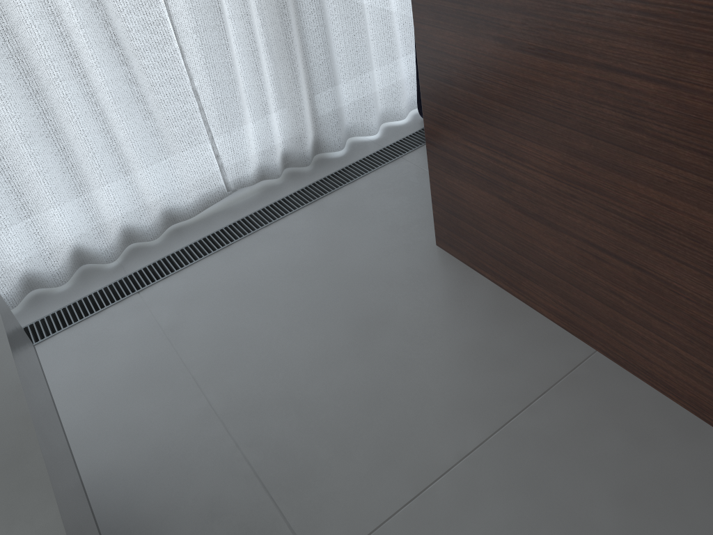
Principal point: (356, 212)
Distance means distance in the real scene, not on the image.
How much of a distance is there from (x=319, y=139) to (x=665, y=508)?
1.67m

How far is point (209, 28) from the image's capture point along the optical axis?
1.94 metres

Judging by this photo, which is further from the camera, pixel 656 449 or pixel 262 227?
pixel 262 227

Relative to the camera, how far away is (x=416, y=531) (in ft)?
3.90

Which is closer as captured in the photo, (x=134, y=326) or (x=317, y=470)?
(x=317, y=470)

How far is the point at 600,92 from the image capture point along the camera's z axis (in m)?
1.12

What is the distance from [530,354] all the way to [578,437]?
238 millimetres

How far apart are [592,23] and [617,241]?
0.45m

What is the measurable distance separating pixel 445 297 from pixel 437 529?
636mm

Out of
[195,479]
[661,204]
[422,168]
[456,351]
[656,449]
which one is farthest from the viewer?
[422,168]

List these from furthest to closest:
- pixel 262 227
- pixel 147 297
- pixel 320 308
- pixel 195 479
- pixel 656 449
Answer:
pixel 262 227 > pixel 147 297 > pixel 320 308 > pixel 195 479 > pixel 656 449

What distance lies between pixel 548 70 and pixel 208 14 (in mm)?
1147

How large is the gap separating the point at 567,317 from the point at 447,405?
0.37 meters

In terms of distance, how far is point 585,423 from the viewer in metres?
1.32

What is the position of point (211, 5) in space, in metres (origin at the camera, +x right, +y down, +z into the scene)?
(-0.45, -0.64, 1.89)

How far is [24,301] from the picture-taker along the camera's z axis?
197 cm

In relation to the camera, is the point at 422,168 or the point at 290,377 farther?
the point at 422,168

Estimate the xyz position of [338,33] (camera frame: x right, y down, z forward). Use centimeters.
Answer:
(-7, -66, 227)

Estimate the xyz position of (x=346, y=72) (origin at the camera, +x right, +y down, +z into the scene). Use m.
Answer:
(-0.04, -0.53, 2.35)

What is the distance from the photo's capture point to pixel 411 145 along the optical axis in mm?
2402

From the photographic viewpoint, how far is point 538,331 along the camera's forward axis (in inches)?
60.7

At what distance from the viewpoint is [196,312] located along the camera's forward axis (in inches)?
70.9

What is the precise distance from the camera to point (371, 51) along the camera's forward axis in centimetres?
237
